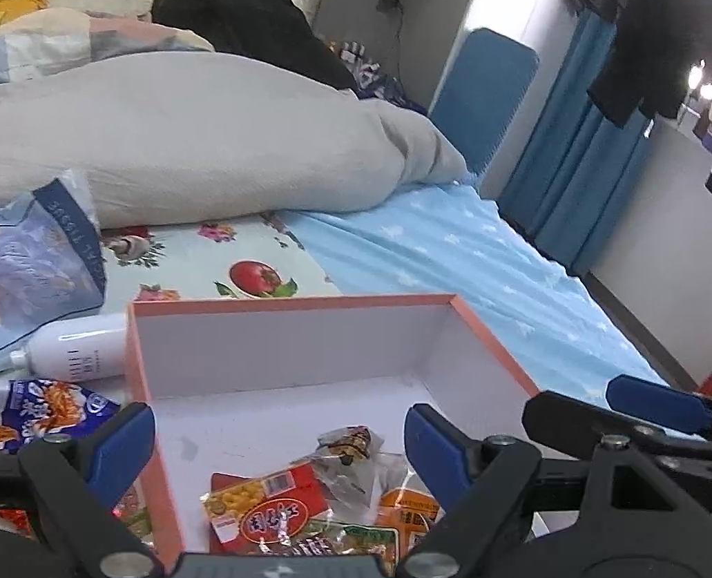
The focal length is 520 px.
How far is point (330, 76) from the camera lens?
3.961 ft

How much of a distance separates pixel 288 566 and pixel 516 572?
0.030m

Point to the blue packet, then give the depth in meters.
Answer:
(27,411), 0.354 meters

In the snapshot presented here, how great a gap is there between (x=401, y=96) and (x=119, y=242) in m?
1.715

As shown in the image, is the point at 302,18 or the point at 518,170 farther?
the point at 518,170

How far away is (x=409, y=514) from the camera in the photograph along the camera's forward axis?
410 mm

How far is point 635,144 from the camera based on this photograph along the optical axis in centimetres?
204.0

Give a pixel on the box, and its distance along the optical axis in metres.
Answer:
[282, 308], 0.449 metres

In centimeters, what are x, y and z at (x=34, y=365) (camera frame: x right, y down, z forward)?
(-27.6, 6.7, 38.1)

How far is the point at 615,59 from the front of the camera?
1287mm

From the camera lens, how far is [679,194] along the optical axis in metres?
1.989

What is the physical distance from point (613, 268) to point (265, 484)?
2401 mm

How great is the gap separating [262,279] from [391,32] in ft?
6.071

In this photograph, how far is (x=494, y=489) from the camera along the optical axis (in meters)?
0.083

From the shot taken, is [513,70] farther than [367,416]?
Yes

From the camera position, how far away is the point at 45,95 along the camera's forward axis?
709 millimetres

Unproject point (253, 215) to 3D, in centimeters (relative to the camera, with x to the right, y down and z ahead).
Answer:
(-15.5, -11.2, 77.1)

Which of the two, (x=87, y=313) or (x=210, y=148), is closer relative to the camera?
(x=87, y=313)

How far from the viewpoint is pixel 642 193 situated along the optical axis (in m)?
2.160
